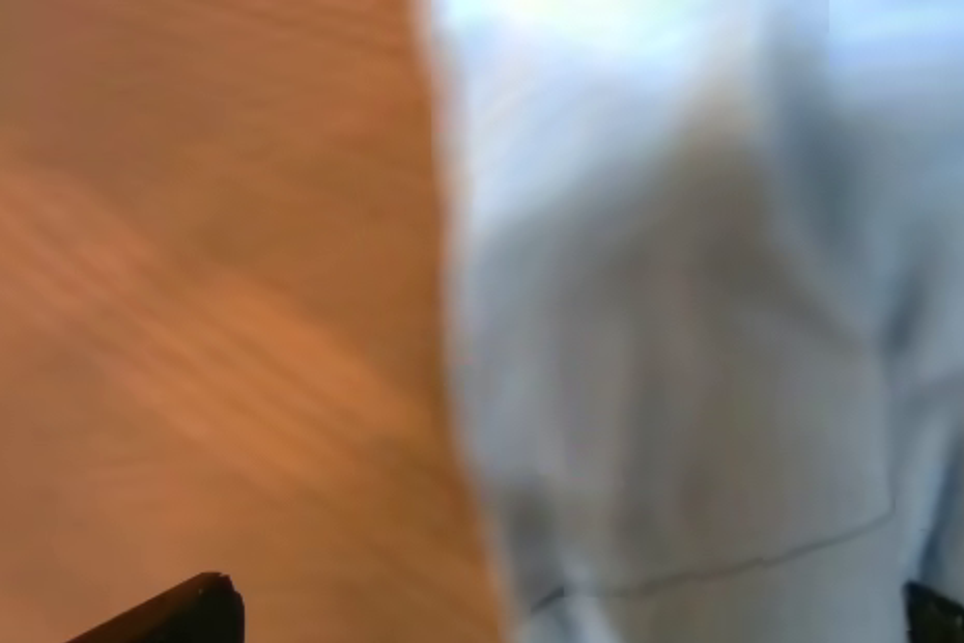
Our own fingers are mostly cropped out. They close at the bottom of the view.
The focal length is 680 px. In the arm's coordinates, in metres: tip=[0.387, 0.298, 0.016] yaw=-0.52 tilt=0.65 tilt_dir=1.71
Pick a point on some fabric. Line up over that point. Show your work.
Fabric: pixel (842, 218)
Spot straight below the gripper: (622, 573)
Offset right in the picture ≈ 0.037 m
Offset up in the picture ≈ 0.059 m
Picture right, in the arm's axes = (cos(yaw), sin(yaw)) = (cos(-0.52), sin(-0.52)) = (0.868, -0.497)
Picture up, in the arm's axes = (-sin(yaw), cos(yaw)) = (0.497, 0.868)
Move = offset right * picture right + offset up * picture up = 0.037 * (0.868, -0.497) + 0.059 * (0.497, 0.868) = (0.061, 0.033) m
Goal = tip + move = (0.387, 0.298) + (0.061, 0.033) = (0.448, 0.331) m
Length of the move = sqrt(0.061^2 + 0.033^2) = 0.069 m
Lined up to begin with (within 0.02 m)? 0.069 >= 0.02, so no
